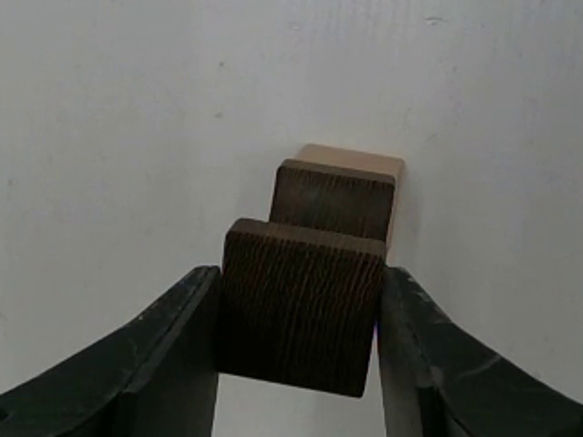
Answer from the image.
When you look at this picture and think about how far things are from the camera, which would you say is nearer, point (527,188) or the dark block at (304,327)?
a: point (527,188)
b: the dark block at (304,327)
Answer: b
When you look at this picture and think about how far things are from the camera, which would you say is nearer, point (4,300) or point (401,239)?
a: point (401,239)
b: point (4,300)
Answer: a
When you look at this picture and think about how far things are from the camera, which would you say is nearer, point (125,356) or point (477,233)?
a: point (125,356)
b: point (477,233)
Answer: a
